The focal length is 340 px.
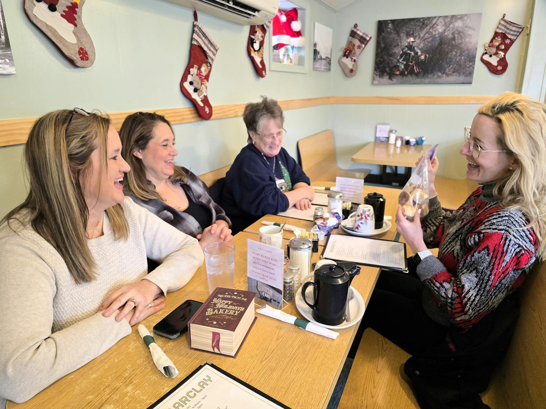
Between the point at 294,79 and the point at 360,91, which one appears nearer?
the point at 294,79

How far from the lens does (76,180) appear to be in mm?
981

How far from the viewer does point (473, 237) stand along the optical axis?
3.52 ft

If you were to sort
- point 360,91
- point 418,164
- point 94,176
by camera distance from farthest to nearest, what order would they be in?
1. point 360,91
2. point 418,164
3. point 94,176

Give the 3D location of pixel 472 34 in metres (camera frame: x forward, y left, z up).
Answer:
(3.72, -2.16, 1.85)

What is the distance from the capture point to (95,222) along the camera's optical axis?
1.08 metres

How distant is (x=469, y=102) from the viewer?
12.8ft

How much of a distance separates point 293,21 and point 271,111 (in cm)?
182

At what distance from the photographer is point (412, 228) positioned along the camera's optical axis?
126 cm

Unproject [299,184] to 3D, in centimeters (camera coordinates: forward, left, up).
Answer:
(238, -18, 14)

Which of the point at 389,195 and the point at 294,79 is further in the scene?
the point at 294,79

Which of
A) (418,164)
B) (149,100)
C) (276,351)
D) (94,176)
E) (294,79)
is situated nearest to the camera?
(276,351)

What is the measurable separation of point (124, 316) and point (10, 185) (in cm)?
86

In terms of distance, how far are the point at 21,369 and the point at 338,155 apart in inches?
174

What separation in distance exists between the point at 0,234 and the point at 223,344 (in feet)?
2.11

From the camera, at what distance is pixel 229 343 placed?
2.66 ft

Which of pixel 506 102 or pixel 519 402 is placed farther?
pixel 506 102

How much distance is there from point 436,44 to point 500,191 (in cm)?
339

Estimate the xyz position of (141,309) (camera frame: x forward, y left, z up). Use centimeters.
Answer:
(97, 37, -30)

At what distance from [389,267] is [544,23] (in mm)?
3732

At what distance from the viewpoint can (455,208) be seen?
9.86ft

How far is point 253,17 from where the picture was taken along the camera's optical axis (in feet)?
7.63

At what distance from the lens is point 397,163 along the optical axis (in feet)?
10.4
